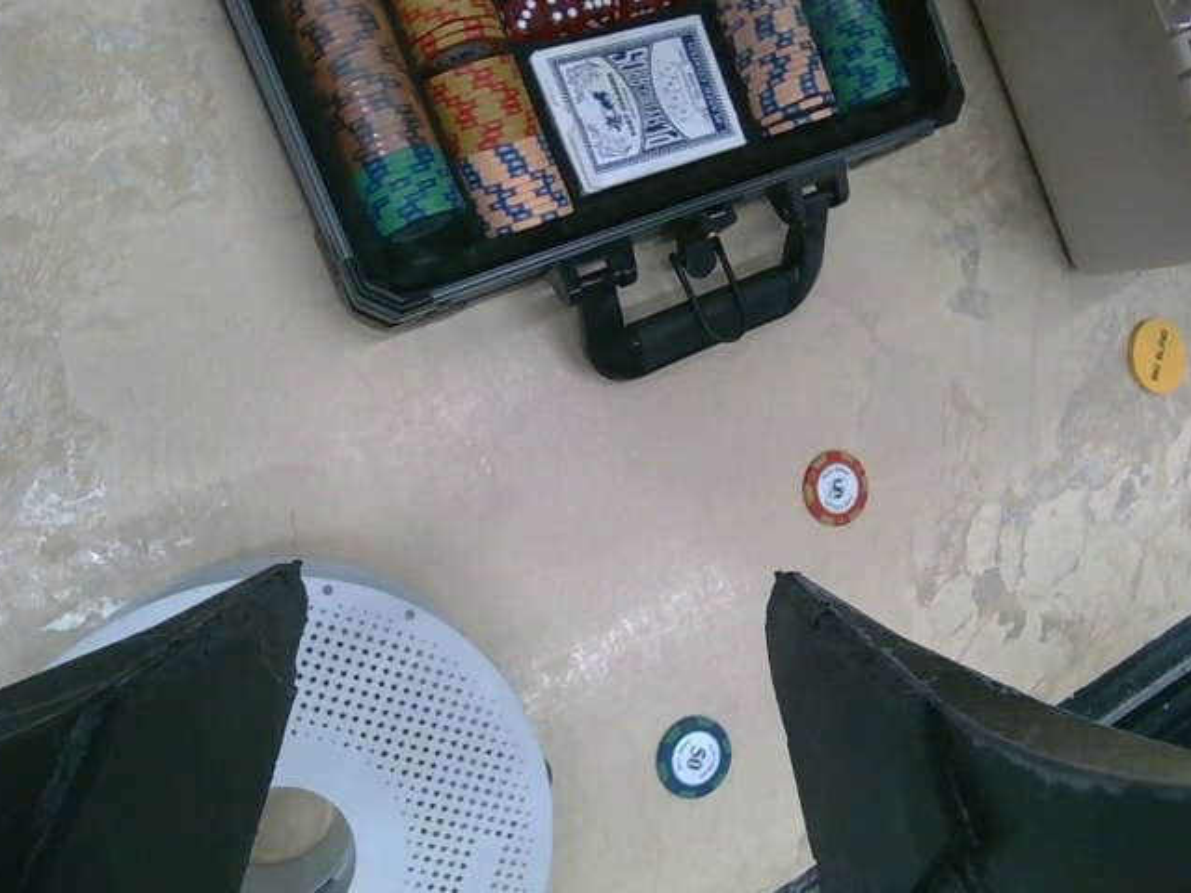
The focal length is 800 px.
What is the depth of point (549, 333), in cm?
37.4
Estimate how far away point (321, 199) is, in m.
0.293
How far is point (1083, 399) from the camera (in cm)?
49.1
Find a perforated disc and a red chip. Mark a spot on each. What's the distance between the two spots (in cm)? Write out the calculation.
Perforated disc: at (412, 745), depth ≈ 28.4 cm
Red chip: at (832, 479), depth ≈ 42.4 cm
Gap across the image ≈ 21.4 cm
Depth gap = 42.4 − 28.4 = 14.0 cm
Straight-line distance = √(gap across the image² + depth gap²) = √(21.4² + 14.0²) = 25.6 cm
